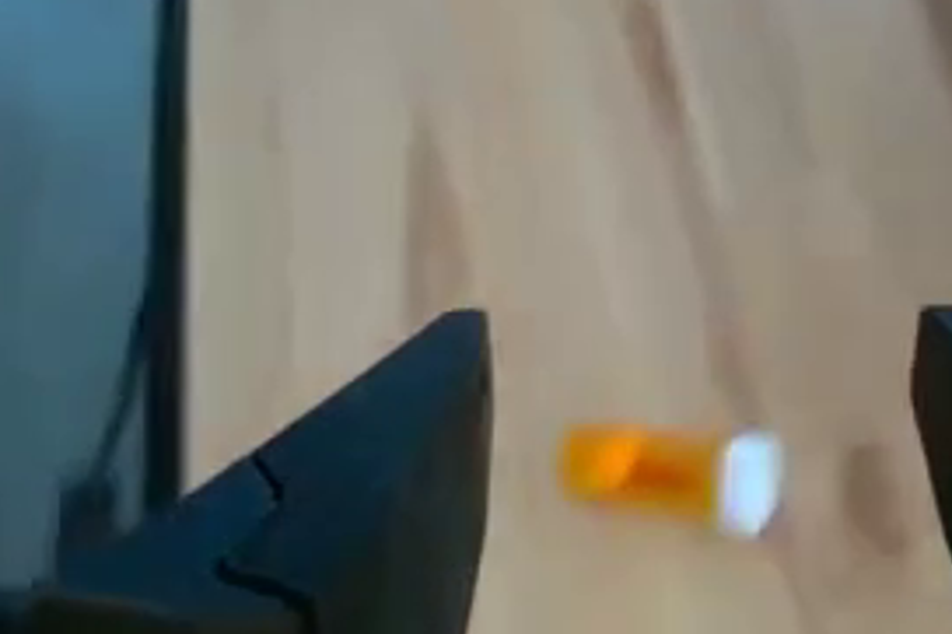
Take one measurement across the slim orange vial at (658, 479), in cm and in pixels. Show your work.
Real size ≈ 6.7 cm
Endpoints: (564, 474), (777, 486)
Apparent size = √((777 - 564)² + (486 - 474)²) = 213 px
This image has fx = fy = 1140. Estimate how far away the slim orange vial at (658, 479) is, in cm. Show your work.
Distance = focal length × real size / apparent size = 1140 × 6.7 / 213 = 35.9 cm
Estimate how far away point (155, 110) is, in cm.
52.9
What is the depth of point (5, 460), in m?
1.667
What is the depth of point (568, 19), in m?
0.441
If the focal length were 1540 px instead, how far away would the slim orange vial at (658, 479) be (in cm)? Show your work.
Distance = focal length × real size / apparent size = 1540 × 6.7 / 213 = 48.4 cm
